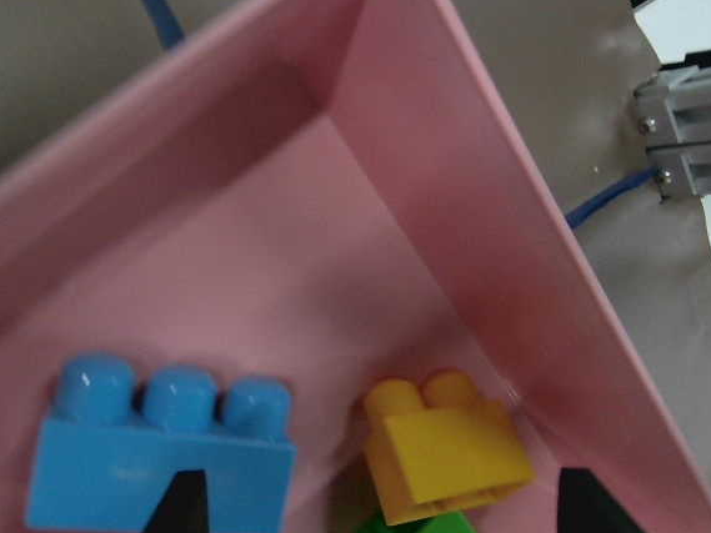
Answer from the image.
Prompt: Is the surface at column 93, row 421 nearer the camera than the surface at column 681, row 425, or is it the reverse?
Response: the surface at column 93, row 421

Prompt: Looking at this photo, what's the depth of the surface at column 392, row 459? Use m.
Response: 0.258 meters, roughly.

Prompt: the depth at the surface at column 94, row 501? Use m.
Response: Somewhere near 0.211 meters.

